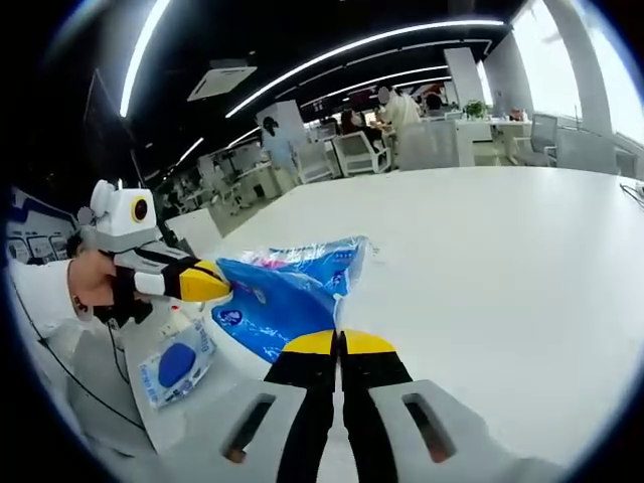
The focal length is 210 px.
viewer distance to the spot at pixel 338,237:
54.1 cm
distance camera to the spot at pixel 483,271:
28.9 cm
camera range to the spot at pixel 469,154:
248.4 cm
more distant: the spot at pixel 401,304 or the spot at pixel 352,165:
The spot at pixel 352,165
depth at the spot at pixel 481,355:
17.9 cm
viewer distance to the spot at pixel 416,343:
23.4 cm
line length the spot at pixel 483,271 to the spot at pixel 469,154:
305.2 cm
